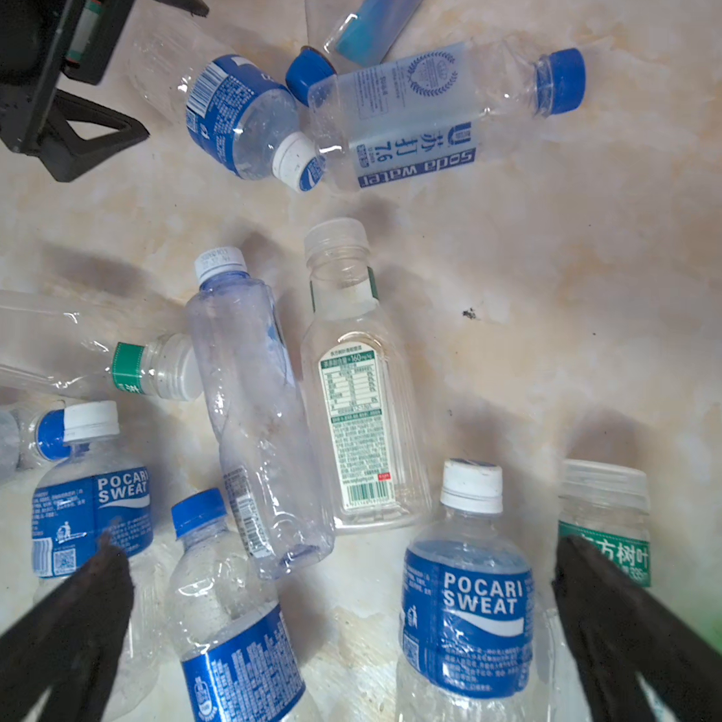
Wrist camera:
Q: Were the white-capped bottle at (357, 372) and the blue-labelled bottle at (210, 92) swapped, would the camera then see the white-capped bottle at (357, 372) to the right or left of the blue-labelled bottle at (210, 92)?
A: left
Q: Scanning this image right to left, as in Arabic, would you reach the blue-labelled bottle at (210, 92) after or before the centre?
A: after
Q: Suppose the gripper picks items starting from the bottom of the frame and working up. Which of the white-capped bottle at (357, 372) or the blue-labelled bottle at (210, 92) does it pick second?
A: the blue-labelled bottle
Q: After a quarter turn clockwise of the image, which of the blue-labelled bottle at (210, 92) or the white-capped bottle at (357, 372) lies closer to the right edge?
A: the blue-labelled bottle
